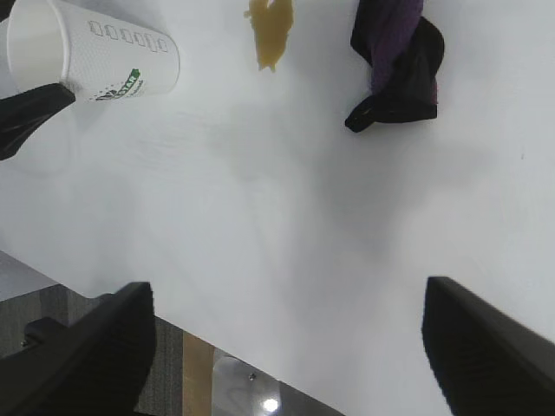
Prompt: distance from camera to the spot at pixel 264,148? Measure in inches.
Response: 14.3 inches.

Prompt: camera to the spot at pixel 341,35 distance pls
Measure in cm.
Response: 31.6 centimetres.

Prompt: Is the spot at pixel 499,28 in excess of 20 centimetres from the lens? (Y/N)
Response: Y.

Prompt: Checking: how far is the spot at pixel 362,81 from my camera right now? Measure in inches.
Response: 12.3 inches.

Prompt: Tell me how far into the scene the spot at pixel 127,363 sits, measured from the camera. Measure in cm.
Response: 10.3 centimetres.

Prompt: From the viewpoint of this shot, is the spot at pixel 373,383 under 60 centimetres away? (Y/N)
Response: Y.

